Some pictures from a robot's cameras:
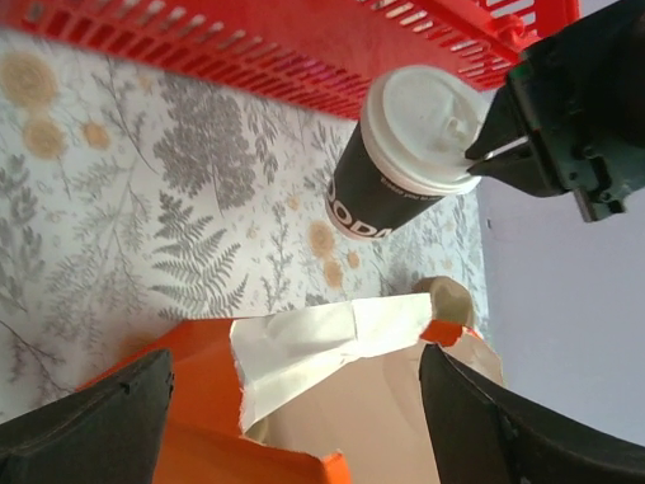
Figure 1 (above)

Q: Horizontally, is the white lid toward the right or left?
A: right
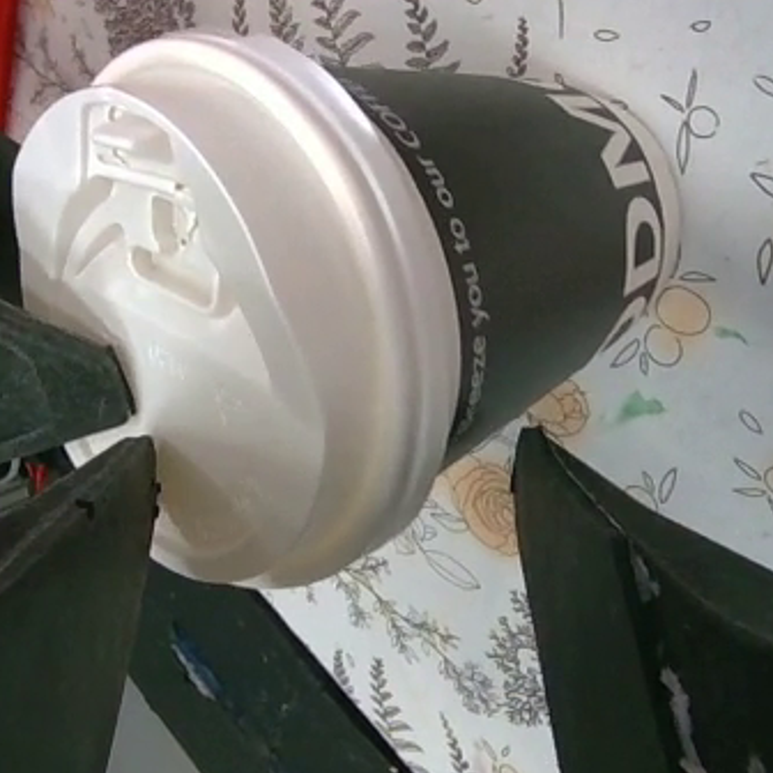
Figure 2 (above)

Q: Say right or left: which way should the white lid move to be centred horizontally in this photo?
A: right
